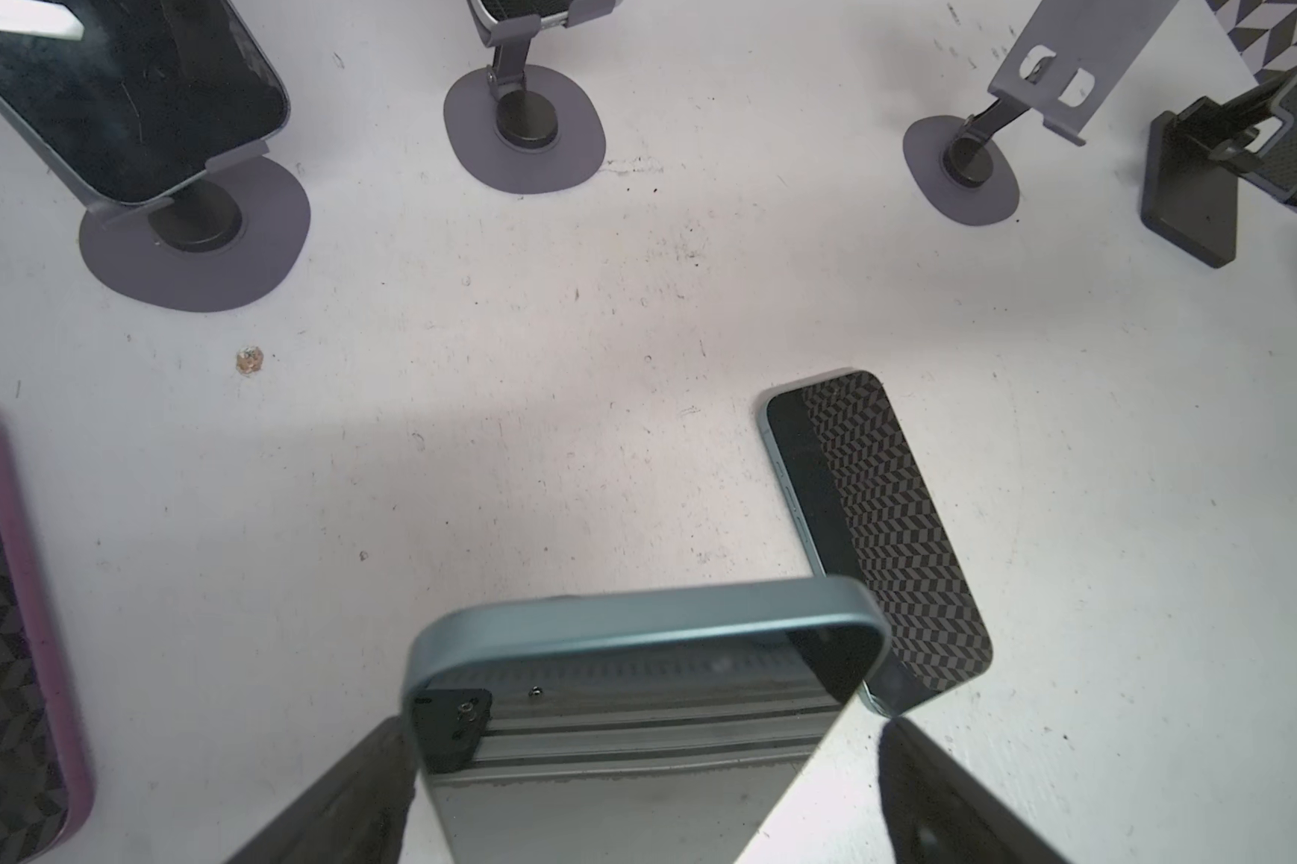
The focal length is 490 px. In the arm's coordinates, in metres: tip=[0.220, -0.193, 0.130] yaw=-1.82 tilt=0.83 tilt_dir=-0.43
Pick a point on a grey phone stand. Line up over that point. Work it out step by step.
Grey phone stand: pixel (523, 122)
Where the gripper would land: (576, 700)
Gap right in the image ≈ -0.040 m
Gap up in the image ≈ 0.271 m
Image right, in the arm's axes = (cos(yaw), sin(yaw)) = (cos(-1.82), sin(-1.82)) = (-0.247, -0.969)
Image up, in the arm's axes = (-sin(yaw), cos(yaw)) = (0.969, -0.247)
Move = gap right × image right + gap up × image up = -0.040 × (-0.247, -0.969) + 0.271 × (0.969, -0.247) = (0.272, -0.028) m
New position = tip + move = (0.220, -0.193) + (0.272, -0.028) = (0.492, -0.221) m
Distance to move = √(0.272² + (-0.028)²) = 0.273 m
Lined up before moving (within 0.02 m)? 0.273 ≥ 0.02, so no
